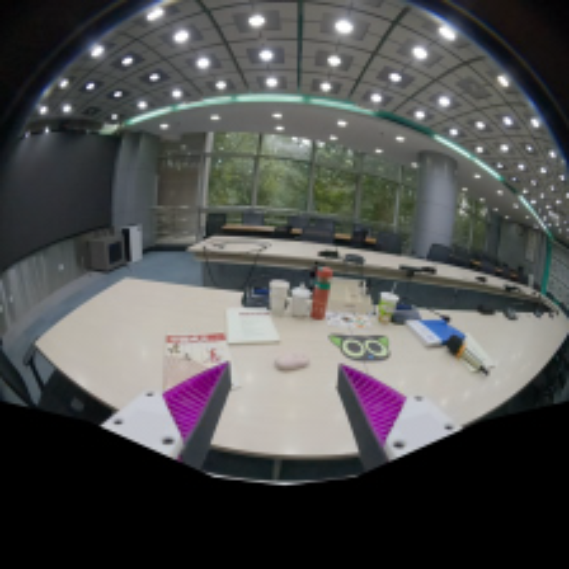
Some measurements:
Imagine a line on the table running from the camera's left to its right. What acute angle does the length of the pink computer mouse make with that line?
10 deg
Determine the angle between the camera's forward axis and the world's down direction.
70 deg
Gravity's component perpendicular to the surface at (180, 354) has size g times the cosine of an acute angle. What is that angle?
2 deg
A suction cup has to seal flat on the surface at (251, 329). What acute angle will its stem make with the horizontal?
88 deg
